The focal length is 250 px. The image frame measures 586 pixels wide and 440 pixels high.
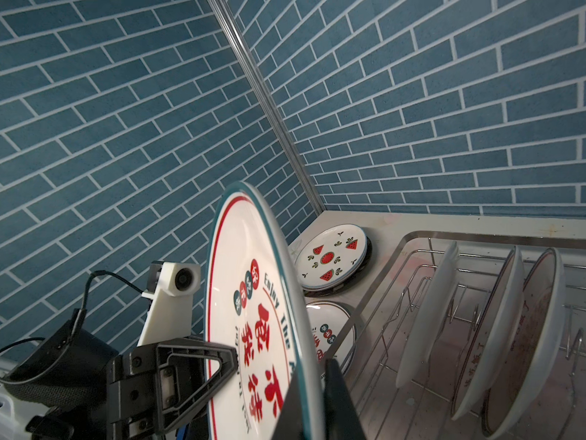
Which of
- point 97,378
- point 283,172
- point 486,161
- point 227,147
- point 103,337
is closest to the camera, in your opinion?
point 97,378

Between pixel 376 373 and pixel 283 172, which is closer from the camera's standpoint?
pixel 376 373

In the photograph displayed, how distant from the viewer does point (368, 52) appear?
53.4 centimetres

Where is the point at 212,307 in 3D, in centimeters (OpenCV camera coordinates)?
(-7.1, 7.4, 22.7)

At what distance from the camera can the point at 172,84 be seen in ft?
2.34

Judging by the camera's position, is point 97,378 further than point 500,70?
No

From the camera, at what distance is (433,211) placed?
2.089 feet

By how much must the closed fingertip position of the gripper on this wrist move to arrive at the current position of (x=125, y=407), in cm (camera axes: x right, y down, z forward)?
(-14.0, 8.5, 11.1)

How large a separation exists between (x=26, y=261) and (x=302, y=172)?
2.451ft

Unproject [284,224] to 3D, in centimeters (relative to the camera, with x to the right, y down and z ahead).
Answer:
(-2.5, 2.1, 93.1)

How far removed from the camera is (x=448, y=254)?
10.26 inches

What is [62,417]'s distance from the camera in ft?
0.87

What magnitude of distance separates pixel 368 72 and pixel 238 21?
452 millimetres

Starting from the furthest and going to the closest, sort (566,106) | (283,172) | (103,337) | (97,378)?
1. (283,172)
2. (103,337)
3. (566,106)
4. (97,378)

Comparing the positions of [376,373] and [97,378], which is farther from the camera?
[376,373]

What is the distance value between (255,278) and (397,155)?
0.58 meters

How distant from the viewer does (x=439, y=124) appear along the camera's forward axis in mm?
506

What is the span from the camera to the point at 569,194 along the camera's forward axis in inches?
15.89

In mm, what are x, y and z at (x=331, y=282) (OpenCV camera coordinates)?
(87, 130, 537)

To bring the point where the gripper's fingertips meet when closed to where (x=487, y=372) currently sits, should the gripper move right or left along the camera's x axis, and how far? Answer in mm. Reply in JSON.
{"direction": "right", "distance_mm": 149}

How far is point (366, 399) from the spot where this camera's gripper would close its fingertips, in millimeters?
331

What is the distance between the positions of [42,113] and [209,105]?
35.6cm

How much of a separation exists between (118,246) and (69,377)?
475 mm

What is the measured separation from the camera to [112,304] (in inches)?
25.76

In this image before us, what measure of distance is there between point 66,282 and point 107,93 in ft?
1.38

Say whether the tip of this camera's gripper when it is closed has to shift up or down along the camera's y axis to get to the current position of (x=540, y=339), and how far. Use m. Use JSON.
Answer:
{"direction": "down", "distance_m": 0.026}

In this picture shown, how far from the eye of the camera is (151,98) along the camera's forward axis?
68.9 centimetres
